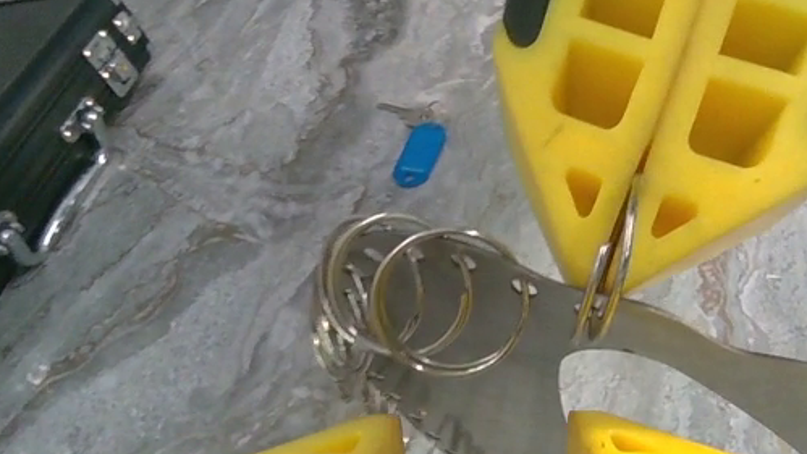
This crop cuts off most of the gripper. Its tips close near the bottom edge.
**What's the fingertip-to-target distance if the target is the blue key seen at column 422, row 149? Reply in plain English.**
I estimate 28.7 centimeters.

**How big is the sideways gap from the hand to the hard rectangular black case seen at column 46, row 65, and which way? Reply in plain English.**
It's 26.9 centimeters left.

**Along the gripper's axis, how far is the hard rectangular black case seen at column 46, row 65 ahead of the jaws? Reply in plain English.**
Looks like 31.8 centimeters.

